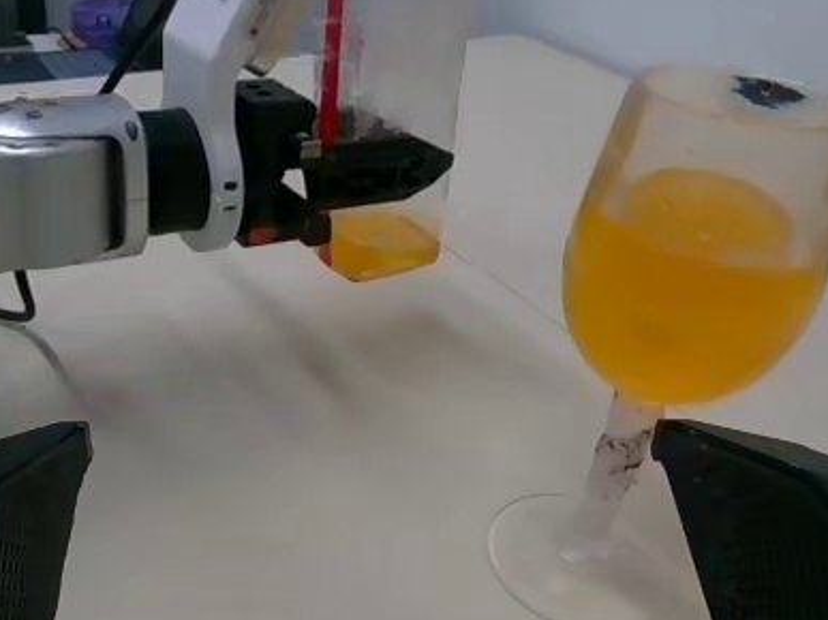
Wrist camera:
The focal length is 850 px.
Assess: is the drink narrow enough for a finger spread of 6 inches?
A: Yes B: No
A: Yes
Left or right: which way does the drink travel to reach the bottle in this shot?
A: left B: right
A: left
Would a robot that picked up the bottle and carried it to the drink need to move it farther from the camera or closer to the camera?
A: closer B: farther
A: closer
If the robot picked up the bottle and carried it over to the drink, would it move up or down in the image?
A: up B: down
B: down
